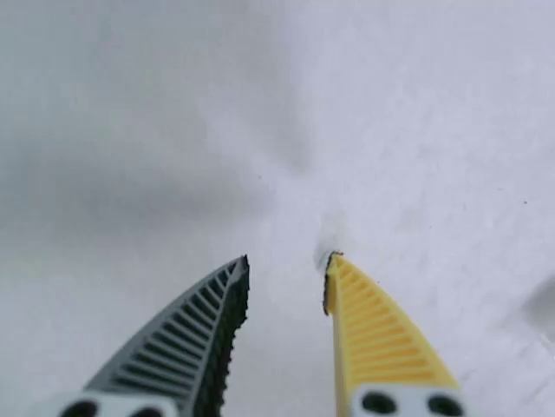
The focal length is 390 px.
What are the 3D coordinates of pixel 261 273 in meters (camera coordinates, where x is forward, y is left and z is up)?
(0.168, 0.008, -0.028)

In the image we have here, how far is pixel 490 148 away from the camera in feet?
0.484

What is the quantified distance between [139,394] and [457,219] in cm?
13.2

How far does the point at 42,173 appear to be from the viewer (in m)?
0.152

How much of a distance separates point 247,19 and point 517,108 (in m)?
0.101

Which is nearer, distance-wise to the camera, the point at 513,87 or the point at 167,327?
the point at 167,327

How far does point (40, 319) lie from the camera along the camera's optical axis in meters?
0.177

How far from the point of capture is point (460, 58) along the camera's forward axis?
0.448 ft

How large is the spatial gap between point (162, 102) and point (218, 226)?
52 mm

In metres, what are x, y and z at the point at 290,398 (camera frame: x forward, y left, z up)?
(0.194, -0.006, -0.094)

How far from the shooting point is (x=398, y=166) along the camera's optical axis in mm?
151

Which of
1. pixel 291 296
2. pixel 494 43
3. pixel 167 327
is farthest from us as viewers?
pixel 291 296

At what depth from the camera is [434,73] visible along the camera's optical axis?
13.8 centimetres

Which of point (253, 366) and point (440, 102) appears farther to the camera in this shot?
point (253, 366)

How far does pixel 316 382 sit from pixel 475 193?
0.113 metres

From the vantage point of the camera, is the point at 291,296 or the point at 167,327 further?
the point at 291,296

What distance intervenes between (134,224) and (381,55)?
0.115 meters

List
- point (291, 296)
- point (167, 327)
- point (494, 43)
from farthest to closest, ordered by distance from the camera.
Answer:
1. point (291, 296)
2. point (494, 43)
3. point (167, 327)

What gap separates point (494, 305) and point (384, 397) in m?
0.121

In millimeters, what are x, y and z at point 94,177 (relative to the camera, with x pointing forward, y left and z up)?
(154, 73, 12)

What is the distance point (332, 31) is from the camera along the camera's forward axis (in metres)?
0.135

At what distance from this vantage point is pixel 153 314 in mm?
175

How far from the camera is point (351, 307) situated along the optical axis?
0.110m
